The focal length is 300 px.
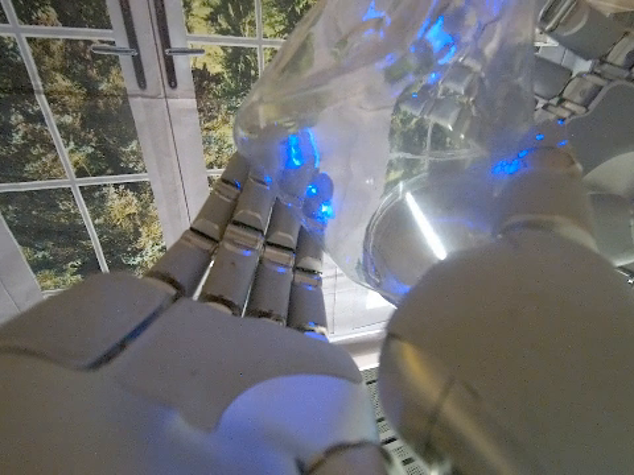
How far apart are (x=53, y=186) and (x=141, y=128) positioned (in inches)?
6.70

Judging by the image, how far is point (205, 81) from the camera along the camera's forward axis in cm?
49.4

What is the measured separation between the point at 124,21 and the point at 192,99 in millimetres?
121

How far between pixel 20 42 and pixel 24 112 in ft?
0.279

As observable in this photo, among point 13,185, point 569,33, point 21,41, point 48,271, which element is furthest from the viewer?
point 48,271

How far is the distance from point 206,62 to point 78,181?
28.3cm

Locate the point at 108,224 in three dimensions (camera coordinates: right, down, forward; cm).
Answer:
(-38.3, -2.1, 53.7)

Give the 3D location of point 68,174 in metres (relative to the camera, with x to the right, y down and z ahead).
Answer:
(-0.412, -0.095, 0.483)

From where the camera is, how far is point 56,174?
47.8cm

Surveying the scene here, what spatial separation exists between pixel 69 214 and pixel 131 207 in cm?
9.7

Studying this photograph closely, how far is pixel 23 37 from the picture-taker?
1.320 ft

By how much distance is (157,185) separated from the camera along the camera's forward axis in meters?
0.536

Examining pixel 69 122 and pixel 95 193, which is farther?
pixel 95 193

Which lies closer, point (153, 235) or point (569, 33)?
point (569, 33)

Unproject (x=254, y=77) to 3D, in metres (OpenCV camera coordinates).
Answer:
(-0.109, -0.255, 0.517)

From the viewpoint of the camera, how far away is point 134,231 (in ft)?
1.821

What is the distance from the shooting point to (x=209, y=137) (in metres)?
0.531

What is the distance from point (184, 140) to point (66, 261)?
1.006ft

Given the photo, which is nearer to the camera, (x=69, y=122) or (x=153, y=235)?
(x=69, y=122)

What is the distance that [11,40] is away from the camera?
39.9 centimetres

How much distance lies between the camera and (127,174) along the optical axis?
0.512 m

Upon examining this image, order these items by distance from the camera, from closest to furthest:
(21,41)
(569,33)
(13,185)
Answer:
1. (569,33)
2. (21,41)
3. (13,185)

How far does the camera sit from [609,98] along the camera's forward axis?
17.6cm
